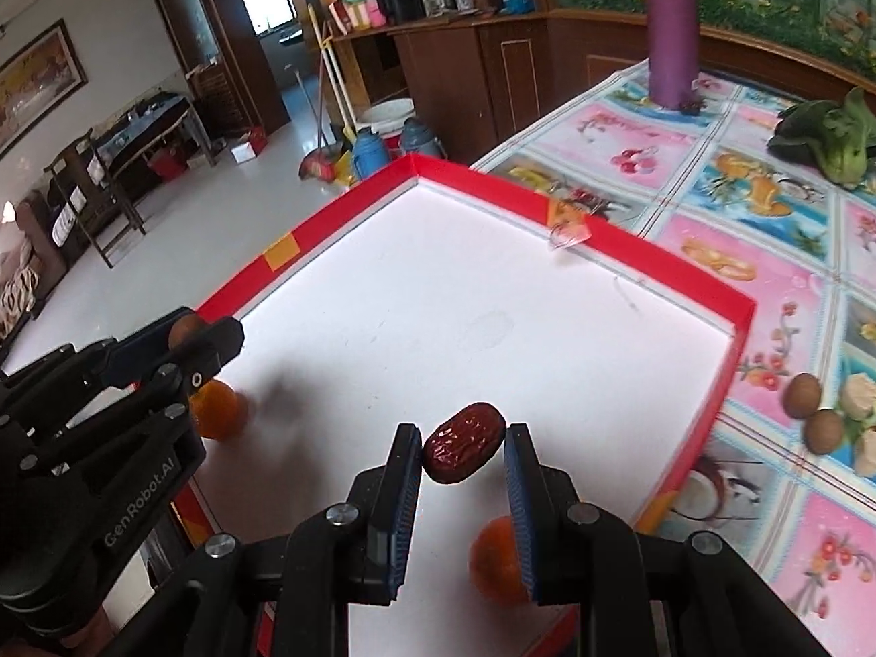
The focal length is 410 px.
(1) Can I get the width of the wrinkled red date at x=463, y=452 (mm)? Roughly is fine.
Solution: 17 millimetres
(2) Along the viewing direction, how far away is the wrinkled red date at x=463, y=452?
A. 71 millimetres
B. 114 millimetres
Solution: B
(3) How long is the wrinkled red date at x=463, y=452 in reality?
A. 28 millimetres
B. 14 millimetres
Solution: A
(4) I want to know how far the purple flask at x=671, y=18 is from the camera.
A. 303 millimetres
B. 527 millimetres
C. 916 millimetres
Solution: A
